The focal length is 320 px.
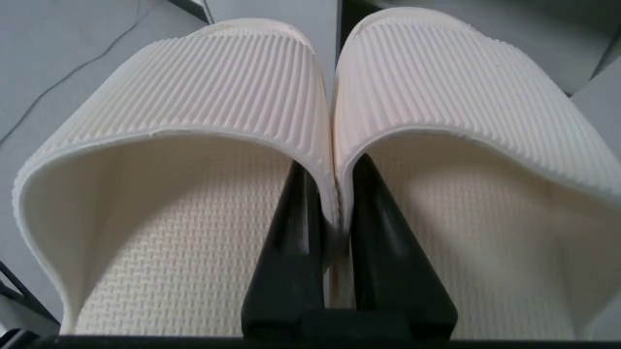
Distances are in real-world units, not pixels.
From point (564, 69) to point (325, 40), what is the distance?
0.296 metres

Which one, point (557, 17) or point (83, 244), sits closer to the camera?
point (83, 244)

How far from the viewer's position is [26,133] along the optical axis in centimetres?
118.1

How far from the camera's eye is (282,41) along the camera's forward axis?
15.2 cm

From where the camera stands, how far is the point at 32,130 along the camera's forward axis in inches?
46.59

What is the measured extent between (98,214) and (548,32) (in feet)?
1.665

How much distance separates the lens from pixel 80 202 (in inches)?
4.49

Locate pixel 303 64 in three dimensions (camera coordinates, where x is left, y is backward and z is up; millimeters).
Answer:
(2, -134, 45)

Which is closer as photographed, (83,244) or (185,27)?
(83,244)

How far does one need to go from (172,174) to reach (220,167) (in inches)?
0.77

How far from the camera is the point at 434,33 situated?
0.138 metres

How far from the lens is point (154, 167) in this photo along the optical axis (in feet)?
0.420

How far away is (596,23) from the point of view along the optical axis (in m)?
0.400

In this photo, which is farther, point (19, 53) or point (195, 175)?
point (19, 53)

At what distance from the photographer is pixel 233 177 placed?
134 mm

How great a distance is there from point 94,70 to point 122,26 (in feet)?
0.734

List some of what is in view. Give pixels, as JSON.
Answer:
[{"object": "cream slippers", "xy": [233, 115]}]

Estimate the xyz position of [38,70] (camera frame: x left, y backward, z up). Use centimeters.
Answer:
(107.9, -127.8, 41.0)
